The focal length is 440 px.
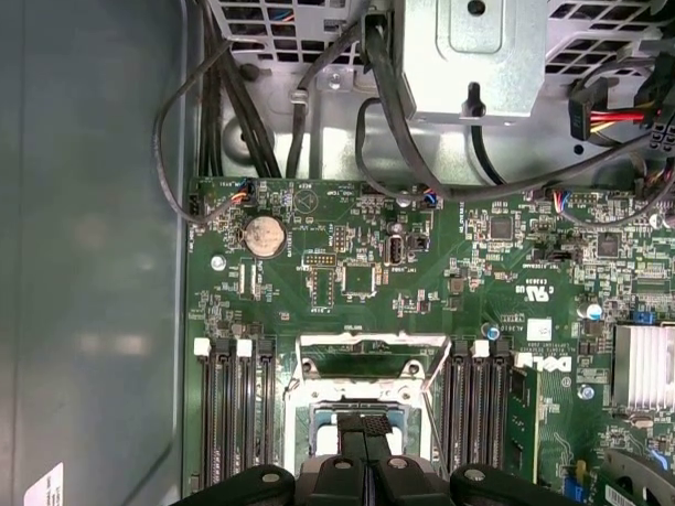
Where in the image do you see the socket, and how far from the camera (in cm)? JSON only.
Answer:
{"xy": [363, 396], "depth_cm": 21.9}

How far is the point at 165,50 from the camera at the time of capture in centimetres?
19.5

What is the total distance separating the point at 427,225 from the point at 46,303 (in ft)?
0.560

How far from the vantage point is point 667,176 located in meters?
0.224

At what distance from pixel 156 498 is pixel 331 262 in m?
0.136

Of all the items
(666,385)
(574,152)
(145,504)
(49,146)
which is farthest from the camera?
(574,152)

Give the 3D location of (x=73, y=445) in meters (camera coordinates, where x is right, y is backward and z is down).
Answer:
(-0.079, -0.127, 0.058)

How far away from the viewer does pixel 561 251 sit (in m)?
0.219

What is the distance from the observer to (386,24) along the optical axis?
0.166 m

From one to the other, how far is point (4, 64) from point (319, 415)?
0.607 feet

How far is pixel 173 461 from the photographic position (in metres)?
0.213

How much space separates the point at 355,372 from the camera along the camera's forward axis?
0.740 feet

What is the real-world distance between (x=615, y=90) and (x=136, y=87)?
0.248m

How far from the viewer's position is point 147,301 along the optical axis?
182 mm

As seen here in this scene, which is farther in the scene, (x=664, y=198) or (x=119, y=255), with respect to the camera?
(x=664, y=198)

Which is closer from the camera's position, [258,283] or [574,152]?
[258,283]

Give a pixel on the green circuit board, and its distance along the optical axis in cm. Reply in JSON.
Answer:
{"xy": [424, 290], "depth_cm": 22.7}

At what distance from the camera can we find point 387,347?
0.742ft

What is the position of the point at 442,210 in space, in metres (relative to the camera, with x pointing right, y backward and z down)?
(0.055, -0.228, -0.022)
